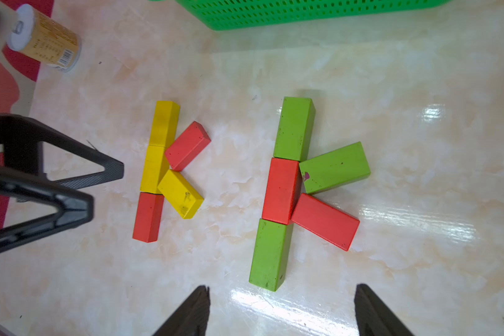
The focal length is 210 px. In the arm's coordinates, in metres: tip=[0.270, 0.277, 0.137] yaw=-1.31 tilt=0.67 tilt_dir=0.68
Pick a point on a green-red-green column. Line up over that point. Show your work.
Green-red-green column: at (282, 189)
Where the gripper would land: (318, 249)
Gap right in the image ≈ -0.031 m
Gap up in the image ≈ 0.056 m
Image right, in the arm's axes = (cos(yaw), sin(yaw)) = (cos(-1.31), sin(-1.31)) = (0.258, -0.966)
Image up, in the arm's axes = (-sin(yaw), cos(yaw)) = (0.966, 0.258)
Move = gap right × image right + gap up × image up = -0.031 × (0.258, -0.966) + 0.056 × (0.966, 0.258) = (0.046, 0.044) m
Goal = tip + move = (0.270, 0.277) + (0.046, 0.044) = (0.316, 0.321) m
Length of the move = √(0.046² + 0.044²) = 0.064 m
Lined up already (within 0.02 m)? 0.064 ≥ 0.02, so no
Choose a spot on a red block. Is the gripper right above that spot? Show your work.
Red block: at (325, 221)
Where the gripper would land: (318, 249)
Gap right in the image ≈ 0.010 m
Gap up in the image ≈ 0.027 m
Image right, in the arm's axes = (cos(yaw), sin(yaw)) = (cos(-1.31), sin(-1.31)) = (0.258, -0.966)
Image up, in the arm's axes = (-sin(yaw), cos(yaw)) = (0.966, 0.258)
Move = gap right × image right + gap up × image up = 0.010 × (0.258, -0.966) + 0.027 × (0.966, 0.258) = (0.029, -0.003) m
Goal = tip + move = (0.270, 0.277) + (0.029, -0.003) = (0.299, 0.274) m
Length of the move = √(0.029² + (-0.003)²) = 0.029 m
Lined up (within 0.02 m)? 0.029 ≥ 0.02, so no
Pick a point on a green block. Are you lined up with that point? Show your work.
Green block: at (334, 167)
Where the gripper would land: (318, 249)
Gap right in the image ≈ 0.021 m
Gap up in the image ≈ 0.073 m
Image right, in the arm's axes = (cos(yaw), sin(yaw)) = (cos(-1.31), sin(-1.31)) = (0.258, -0.966)
Image up, in the arm's axes = (-sin(yaw), cos(yaw)) = (0.966, 0.258)
Move = gap right × image right + gap up × image up = 0.021 × (0.258, -0.966) + 0.073 × (0.966, 0.258) = (0.076, -0.001) m
Goal = tip + move = (0.270, 0.277) + (0.076, -0.001) = (0.346, 0.276) m
Length of the move = √(0.076² + (-0.001)²) = 0.076 m
Lined up (within 0.02 m)? 0.076 ≥ 0.02, so no
